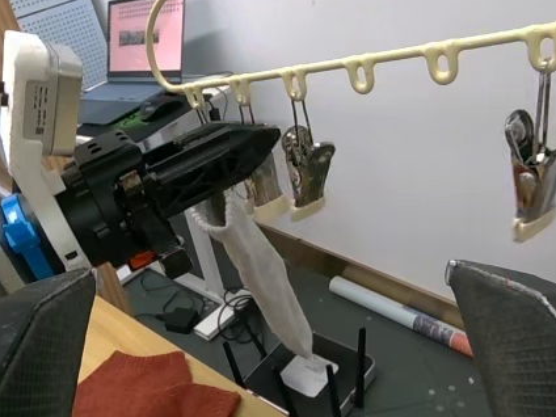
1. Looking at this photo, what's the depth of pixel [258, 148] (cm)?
24.3 centimeters.
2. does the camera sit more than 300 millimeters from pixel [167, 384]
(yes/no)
Yes.
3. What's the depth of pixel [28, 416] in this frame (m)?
0.067 meters.
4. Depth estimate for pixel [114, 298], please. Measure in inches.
23.1 inches.
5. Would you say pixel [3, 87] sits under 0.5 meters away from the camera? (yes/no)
Yes.
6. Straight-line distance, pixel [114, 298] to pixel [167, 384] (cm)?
21.0 centimeters.
